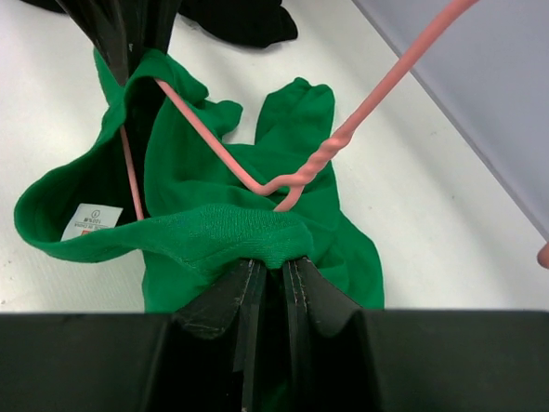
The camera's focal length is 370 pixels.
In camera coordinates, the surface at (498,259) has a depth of 18.4 inches.
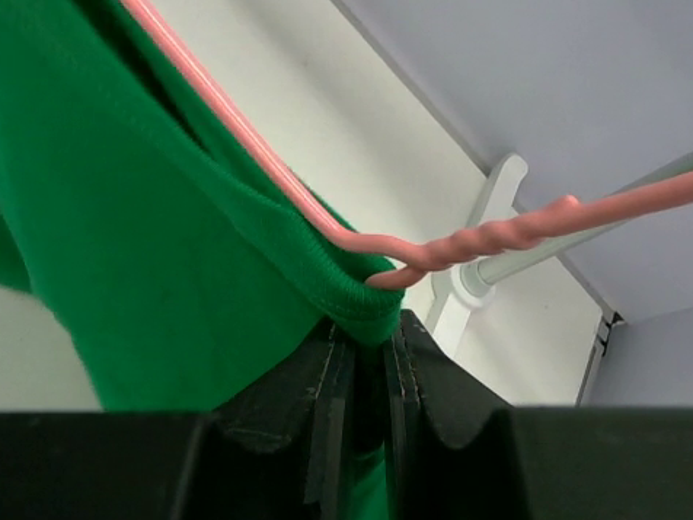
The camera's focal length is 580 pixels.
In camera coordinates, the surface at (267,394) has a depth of 3.5 inches.
